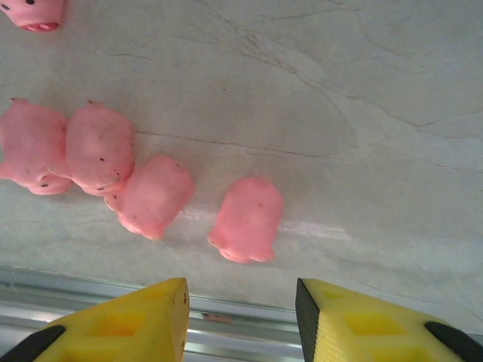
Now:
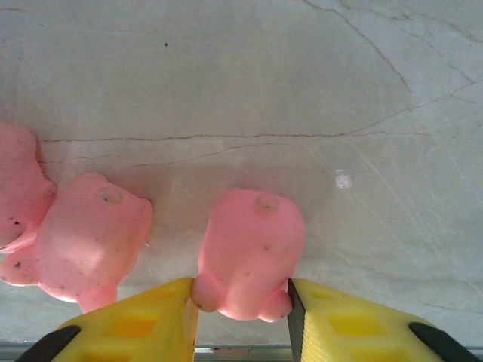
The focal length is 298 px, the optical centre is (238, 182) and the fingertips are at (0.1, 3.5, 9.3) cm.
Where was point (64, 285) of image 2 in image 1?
[136, 216]
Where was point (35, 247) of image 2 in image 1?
[123, 190]
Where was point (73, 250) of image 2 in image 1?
[149, 193]
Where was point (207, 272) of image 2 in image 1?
[221, 222]
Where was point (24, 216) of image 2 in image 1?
[121, 171]
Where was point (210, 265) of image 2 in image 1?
[227, 216]
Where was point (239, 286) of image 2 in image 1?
[241, 230]
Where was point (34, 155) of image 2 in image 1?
[131, 138]
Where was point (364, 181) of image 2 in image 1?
[326, 187]
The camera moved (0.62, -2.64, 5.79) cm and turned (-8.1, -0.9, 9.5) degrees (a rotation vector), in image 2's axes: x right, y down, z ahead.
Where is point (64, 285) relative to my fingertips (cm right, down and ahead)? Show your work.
Match in image 1: (136, 216)
Lens distortion: small
Corrected for the turn = (136, 216) rotated by (8.1, 0.9, -9.5) degrees = (146, 190)
Disparity in y = 190 - 285 = -95 px
Pixels from centre = 190 - 182 = 8 px
Depth = (focal length * move down - pixels from centre * move ahead) / disparity = (298 * (-2.64) - 8 * 5.79) / (-95) = (-786.72 - 46.32) / (-95) = -833.04 / (-95) = 8.8 cm
Right of the camera = (x - centre x) * depth / focal length = (64 - 238) * 8.8 / 298 = -5.1 cm
Down from the camera = (y - centre y) * depth / focal length = (285 - 182) * 8.8 / 298 = 3.0 cm
From the fingertips = (right, down, depth) - fingertips = (-5.1, 3.0, 8.8) - (0.1, 3.5, 9.3) = (-5.2, -0.5, -0.5) cm
Between the fingers? no
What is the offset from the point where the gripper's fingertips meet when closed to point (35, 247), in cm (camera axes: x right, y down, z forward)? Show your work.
Match in image 1: (123, 190)
Lens distortion: small
Corrected for the turn = (123, 190) rotated by (8.1, 0.9, -9.5) degrees = (128, 166)
Disparity in x = 128 - 35 = 93 px
Pixels from centre = 128 - 238 = -110 px
Depth = (focal length * move right - pixels from centre * move ahead) / disparity = (298 * 0.62 - (-110) * 5.79) / 93 = (184.76 - (-636.9)) / 93 = 821.66 / 93 = 8.8 cm
Right of the camera = (x - centre x) * depth / focal length = (35 - 238) * 8.8 / 298 = -6.0 cm
Down from the camera = (y - centre y) * depth / focal length = (247 - 182) * 8.8 / 298 = 1.9 cm
From the fingertips = (right, down, depth) - fingertips = (-6.0, 1.9, 8.8) - (0.1, 3.5, 9.3) = (-6.1, -1.6, -0.5) cm
Between the fingers? no
